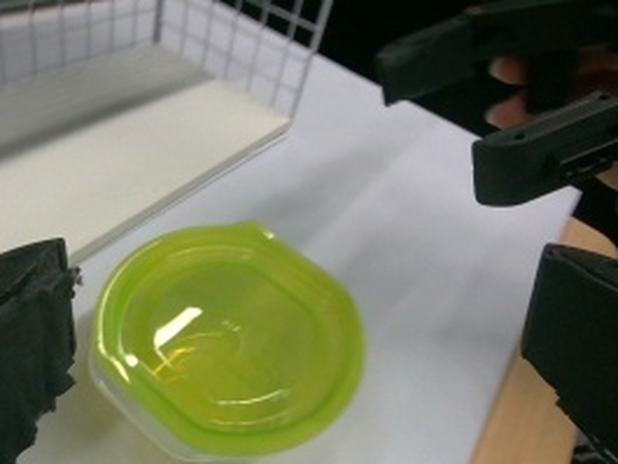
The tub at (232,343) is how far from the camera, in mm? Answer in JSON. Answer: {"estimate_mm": 196}
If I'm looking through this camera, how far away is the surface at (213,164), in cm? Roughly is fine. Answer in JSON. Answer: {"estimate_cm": 34}
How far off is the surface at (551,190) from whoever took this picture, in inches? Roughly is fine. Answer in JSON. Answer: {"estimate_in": 6}
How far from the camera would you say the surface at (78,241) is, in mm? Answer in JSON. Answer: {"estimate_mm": 257}
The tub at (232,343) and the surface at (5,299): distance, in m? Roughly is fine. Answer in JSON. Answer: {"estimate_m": 0.13}
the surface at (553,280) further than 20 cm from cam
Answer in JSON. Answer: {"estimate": false}
